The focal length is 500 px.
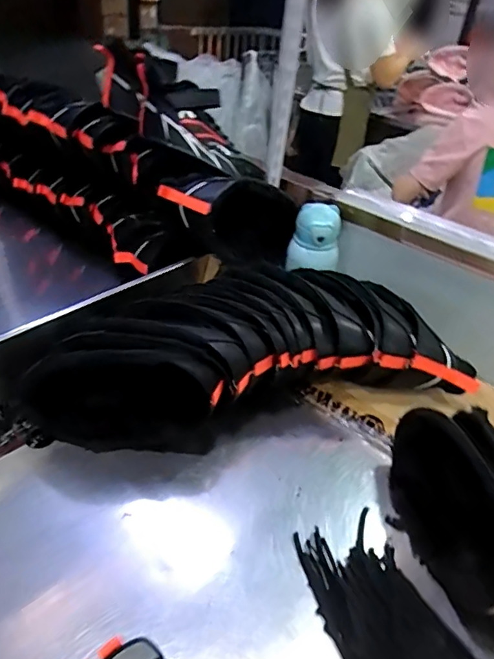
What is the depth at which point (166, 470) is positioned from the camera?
0.544 meters

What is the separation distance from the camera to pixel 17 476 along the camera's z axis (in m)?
0.524

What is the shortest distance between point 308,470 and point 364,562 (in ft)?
0.395

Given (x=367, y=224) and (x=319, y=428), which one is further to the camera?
(x=367, y=224)

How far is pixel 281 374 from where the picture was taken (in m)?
0.603

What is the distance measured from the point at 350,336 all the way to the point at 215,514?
26.9 centimetres

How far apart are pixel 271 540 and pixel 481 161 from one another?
115.8 centimetres

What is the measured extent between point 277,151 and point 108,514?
544 millimetres

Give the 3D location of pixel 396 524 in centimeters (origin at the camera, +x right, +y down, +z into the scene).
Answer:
(15.9, 20.7, 52.1)

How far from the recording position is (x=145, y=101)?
0.753 metres

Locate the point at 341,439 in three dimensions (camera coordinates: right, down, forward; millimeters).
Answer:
(117, 136, 612)

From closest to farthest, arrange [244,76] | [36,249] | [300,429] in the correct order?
[300,429]
[36,249]
[244,76]

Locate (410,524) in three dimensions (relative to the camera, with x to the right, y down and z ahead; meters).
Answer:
(0.174, 0.207, 0.520)

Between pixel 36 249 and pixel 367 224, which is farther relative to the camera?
pixel 36 249

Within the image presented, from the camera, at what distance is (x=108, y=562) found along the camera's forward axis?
1.519 feet

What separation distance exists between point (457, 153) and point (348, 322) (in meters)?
0.946

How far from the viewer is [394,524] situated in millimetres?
521

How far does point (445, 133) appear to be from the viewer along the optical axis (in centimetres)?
134.7

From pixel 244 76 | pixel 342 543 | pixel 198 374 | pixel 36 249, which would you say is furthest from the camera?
pixel 244 76

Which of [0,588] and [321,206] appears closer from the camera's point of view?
[0,588]

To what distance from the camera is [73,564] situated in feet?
1.501

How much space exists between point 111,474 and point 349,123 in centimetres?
183.9

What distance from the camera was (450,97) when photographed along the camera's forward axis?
222.5 centimetres
